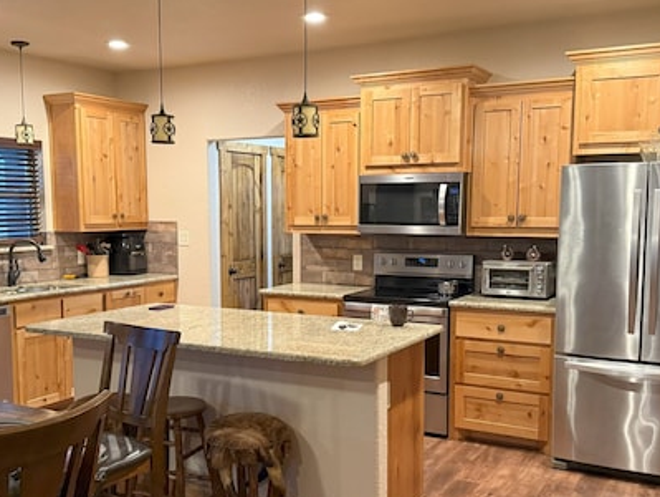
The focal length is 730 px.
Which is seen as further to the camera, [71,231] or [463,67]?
[71,231]

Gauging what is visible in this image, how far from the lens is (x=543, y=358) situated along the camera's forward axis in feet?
14.7

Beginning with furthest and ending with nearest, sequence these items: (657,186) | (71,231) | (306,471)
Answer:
1. (71,231)
2. (657,186)
3. (306,471)

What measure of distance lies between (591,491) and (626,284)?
3.70 ft

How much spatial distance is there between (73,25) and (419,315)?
2.96m

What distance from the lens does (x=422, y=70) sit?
495 centimetres

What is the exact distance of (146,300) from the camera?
6.04 metres

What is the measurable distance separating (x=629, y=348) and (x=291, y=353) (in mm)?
2128

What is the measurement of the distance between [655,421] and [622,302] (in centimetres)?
66

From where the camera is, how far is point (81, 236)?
620cm

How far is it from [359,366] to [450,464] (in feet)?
5.51

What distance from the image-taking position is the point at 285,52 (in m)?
5.81

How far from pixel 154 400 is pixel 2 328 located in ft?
8.33

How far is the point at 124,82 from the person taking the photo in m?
6.60

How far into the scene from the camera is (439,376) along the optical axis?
15.7 feet

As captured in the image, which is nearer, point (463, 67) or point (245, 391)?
point (245, 391)

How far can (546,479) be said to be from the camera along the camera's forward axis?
4.12m

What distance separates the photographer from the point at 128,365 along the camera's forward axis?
2920 mm

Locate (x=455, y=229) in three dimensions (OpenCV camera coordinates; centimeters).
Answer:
(83, -12, 496)

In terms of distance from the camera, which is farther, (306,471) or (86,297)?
(86,297)

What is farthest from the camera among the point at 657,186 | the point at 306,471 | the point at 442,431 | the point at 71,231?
the point at 71,231

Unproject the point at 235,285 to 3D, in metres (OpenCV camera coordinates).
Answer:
(-0.86, 0.34, 6.61)

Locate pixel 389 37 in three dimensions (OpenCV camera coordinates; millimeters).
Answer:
(422, -1517, 5381)
